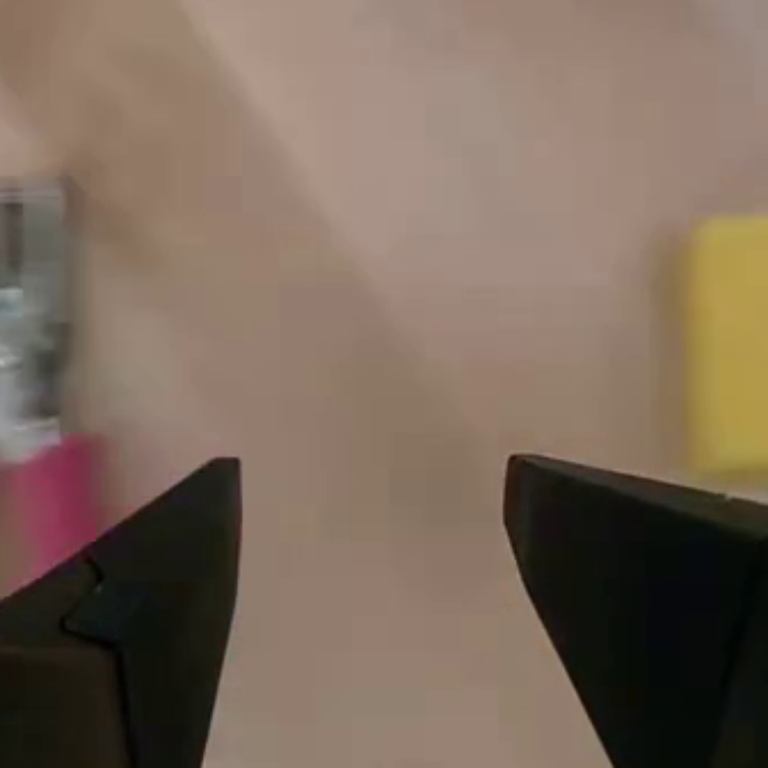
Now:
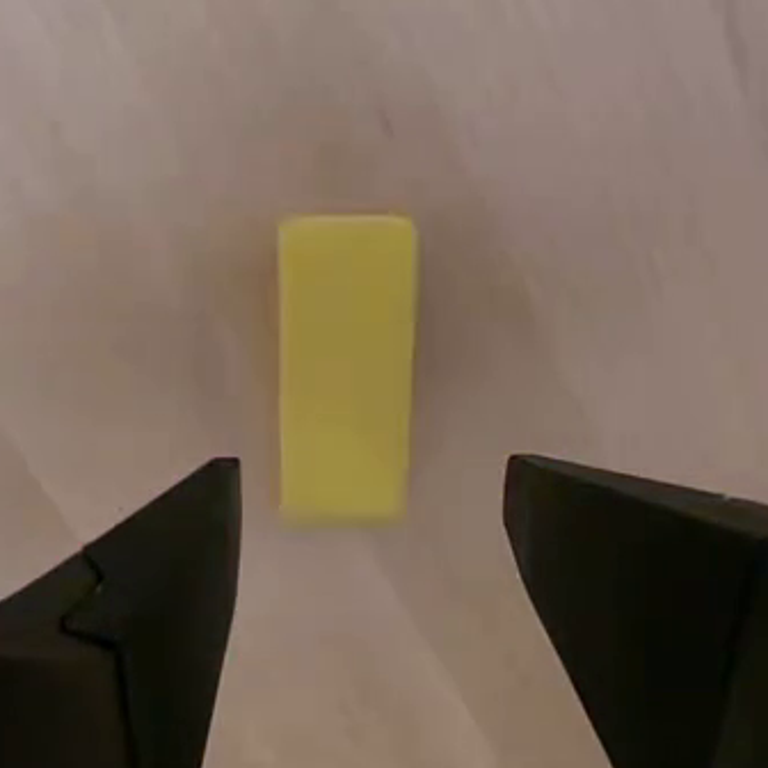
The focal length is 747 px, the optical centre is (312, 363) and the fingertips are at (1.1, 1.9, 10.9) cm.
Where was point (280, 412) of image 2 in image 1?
[689, 379]
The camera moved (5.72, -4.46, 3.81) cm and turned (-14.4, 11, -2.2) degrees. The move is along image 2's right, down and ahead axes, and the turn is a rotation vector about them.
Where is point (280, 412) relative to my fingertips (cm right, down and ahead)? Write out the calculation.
In image 1: (689, 379)
Lens distortion: small
With the camera's turn undone = (689, 379) rotated by (14.4, -11, 2.2) degrees = (532, 205)
Parallax in x = 532 - 280 = 252 px
Pixels from centre = 532 - 312 = 220 px
Depth = (focal length * move right - pixels from centre * move ahead) / parallax = (747 * 5.72 - 220 * 3.81) / 252 = (4272.84 - 838.2) / 252 = 3434.64 / 252 = 13.6 cm
Right of the camera = (x - centre x) * depth / focal length = (280 - 312) * 13.6 / 747 = -0.6 cm
Down from the camera = (y - centre y) * depth / focal length = (412 - 363) * 13.6 / 747 = 0.9 cm
From the fingertips = (right, down, depth) - fingertips = (-0.6, 0.9, 13.6) - (1.1, 1.9, 10.9) = (-1.7, -1.0, 2.7) cm
Between the fingers? no
